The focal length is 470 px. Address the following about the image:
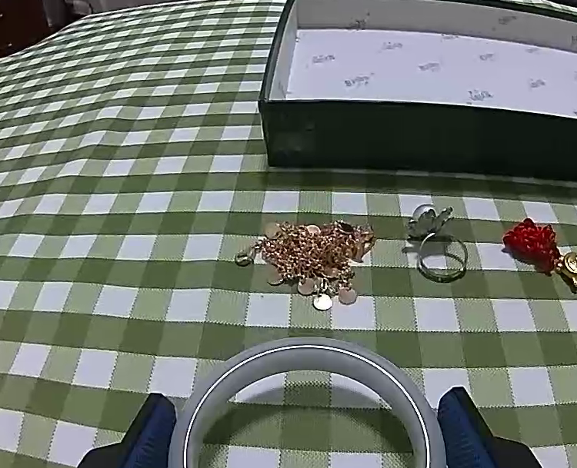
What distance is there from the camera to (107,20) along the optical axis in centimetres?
54.2

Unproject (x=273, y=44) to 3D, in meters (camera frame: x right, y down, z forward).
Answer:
(-0.009, -0.107, 0.250)

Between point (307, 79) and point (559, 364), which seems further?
point (307, 79)

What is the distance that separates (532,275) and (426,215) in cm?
5.1

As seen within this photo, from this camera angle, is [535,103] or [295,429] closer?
[295,429]

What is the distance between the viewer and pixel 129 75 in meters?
0.322

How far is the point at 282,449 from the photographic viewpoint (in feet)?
0.403

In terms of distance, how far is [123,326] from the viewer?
0.517 ft

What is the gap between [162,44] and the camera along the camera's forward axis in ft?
1.206

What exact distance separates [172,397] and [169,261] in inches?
2.34

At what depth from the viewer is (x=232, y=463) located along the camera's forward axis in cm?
12.0

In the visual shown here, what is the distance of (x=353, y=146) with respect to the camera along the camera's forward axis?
20.7 centimetres

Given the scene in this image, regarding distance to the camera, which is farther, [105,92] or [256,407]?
[105,92]

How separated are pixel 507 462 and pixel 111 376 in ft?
0.397

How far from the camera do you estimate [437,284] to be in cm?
16.4

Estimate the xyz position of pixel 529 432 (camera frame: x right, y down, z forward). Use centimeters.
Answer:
(7.3, 5.8, 11.9)

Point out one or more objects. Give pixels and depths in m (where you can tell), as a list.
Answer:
- gold chain [312,253]
- dark green tray [512,142]: 0.195 m
- silver ring [440,253]

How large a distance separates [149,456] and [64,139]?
227mm
